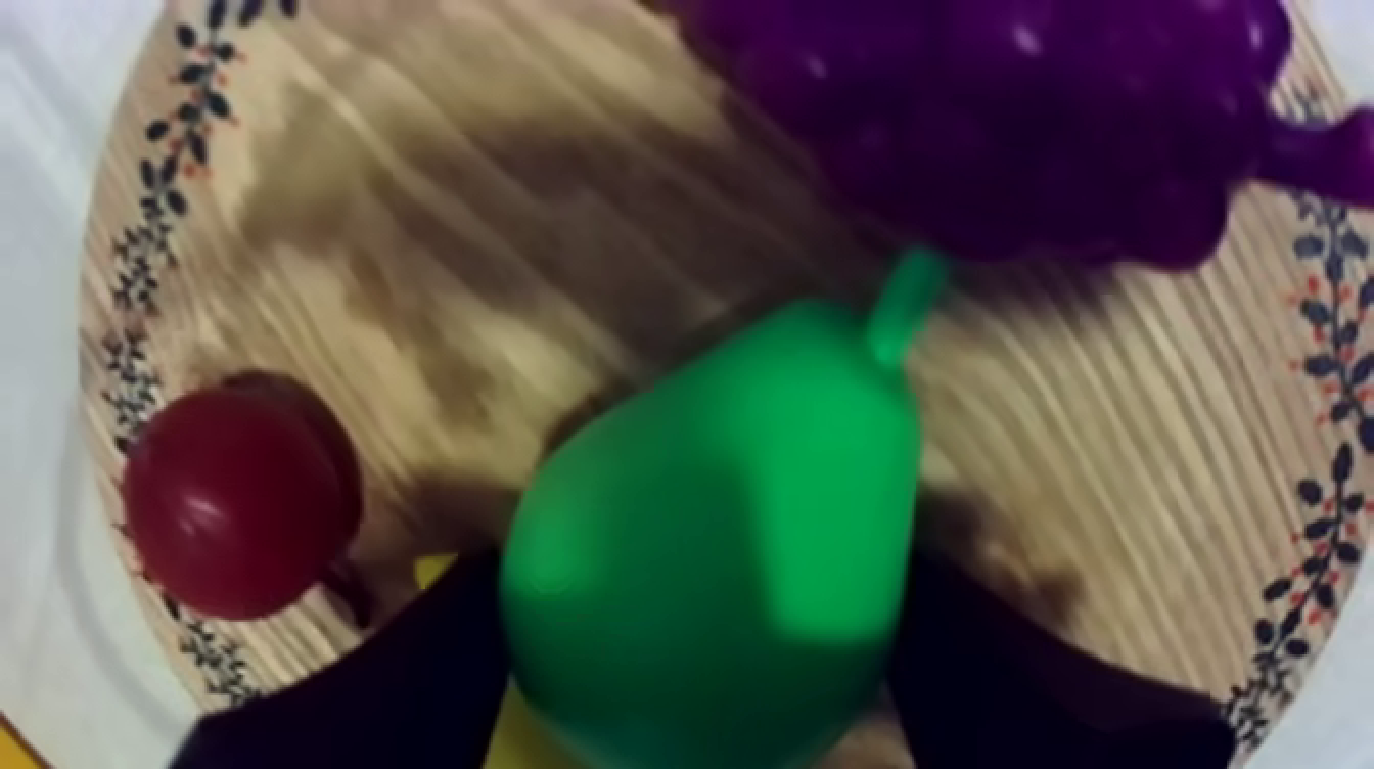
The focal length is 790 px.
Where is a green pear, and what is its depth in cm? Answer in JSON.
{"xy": [718, 545], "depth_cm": 10.8}
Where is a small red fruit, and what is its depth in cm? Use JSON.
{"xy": [238, 502], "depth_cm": 13.3}
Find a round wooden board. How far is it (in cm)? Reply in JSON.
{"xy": [1146, 471], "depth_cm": 14.8}
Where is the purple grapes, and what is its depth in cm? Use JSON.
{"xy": [1002, 115], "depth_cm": 9.8}
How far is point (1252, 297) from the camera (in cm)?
13.4
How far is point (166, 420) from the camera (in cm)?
13.4
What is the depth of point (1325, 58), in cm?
11.8
